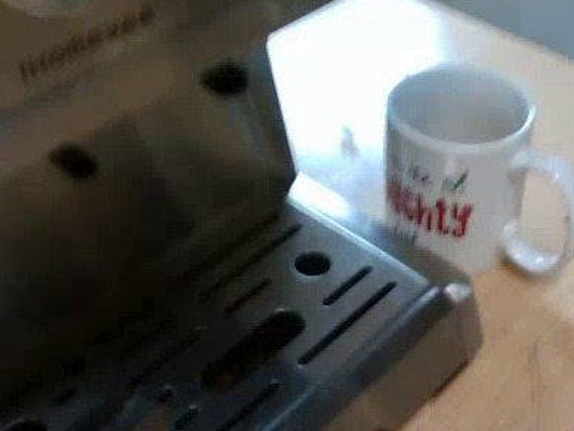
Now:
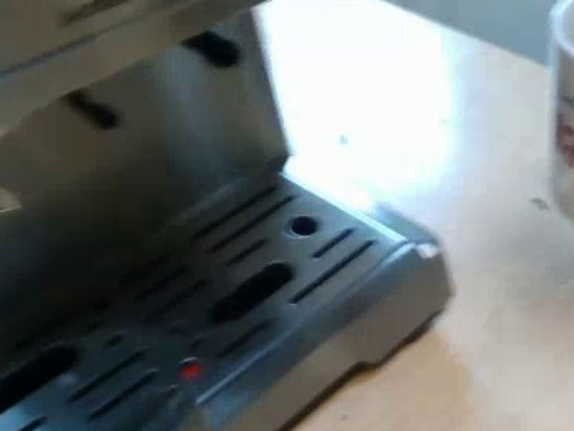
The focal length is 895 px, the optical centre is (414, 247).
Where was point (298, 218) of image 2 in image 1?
[305, 254]
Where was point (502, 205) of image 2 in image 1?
[528, 228]
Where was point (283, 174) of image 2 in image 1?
[288, 199]
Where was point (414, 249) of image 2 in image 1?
[441, 293]
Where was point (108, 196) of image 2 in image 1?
[84, 237]
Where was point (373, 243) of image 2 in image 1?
[394, 287]
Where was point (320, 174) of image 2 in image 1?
[328, 199]
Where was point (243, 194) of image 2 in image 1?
[241, 225]
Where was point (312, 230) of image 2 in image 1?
[323, 269]
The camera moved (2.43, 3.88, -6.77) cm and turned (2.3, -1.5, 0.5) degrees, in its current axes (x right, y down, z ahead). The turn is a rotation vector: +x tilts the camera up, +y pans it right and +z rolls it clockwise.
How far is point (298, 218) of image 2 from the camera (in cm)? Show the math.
Same point in image 1: (305, 254)
Lens distortion: small
Without the rotation = (305, 254) rotated by (-2.3, 1.5, -0.5) degrees = (329, 291)
Disparity in y = 291 - 218 = 73 px
Pixels from centre = 291 - 247 = 44 px
Depth = (focal length × move down - pixels from centre × move ahead) / disparity = (895 × 3.88 - 44 × (-6.77)) / 73 = (3472.6 - (-297.88)) / 73 = 3770.48 / 73 = 51.7 cm
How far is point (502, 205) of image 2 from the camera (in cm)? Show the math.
Same point in image 1: (528, 228)
Lens distortion: small
Without the rotation = (528, 228) rotated by (-2.3, 1.5, -0.5) degrees = (552, 263)
Disparity in y = 263 - 205 = 58 px
Pixels from centre = 263 - 247 = 16 px
Depth = (focal length × move down - pixels from centre × move ahead) / disparity = (895 × 3.88 - 16 × (-6.77)) / 58 = (3472.6 - (-108.32)) / 58 = 3580.92 / 58 = 61.7 cm
